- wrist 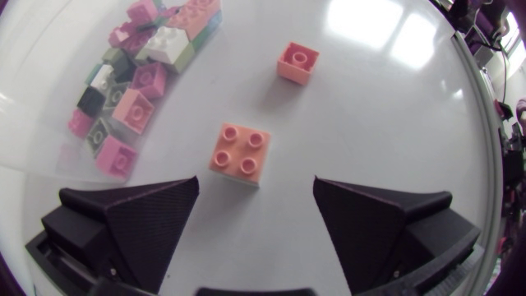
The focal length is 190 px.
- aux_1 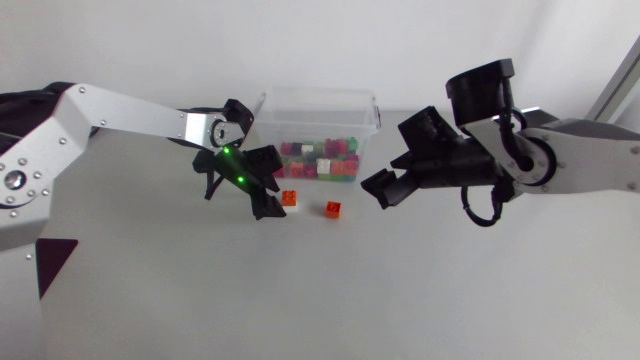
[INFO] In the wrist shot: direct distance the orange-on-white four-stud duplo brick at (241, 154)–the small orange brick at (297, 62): 100 millimetres
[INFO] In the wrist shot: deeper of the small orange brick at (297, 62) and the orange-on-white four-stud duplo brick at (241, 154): the small orange brick
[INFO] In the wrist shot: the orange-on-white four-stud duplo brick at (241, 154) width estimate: 31 millimetres
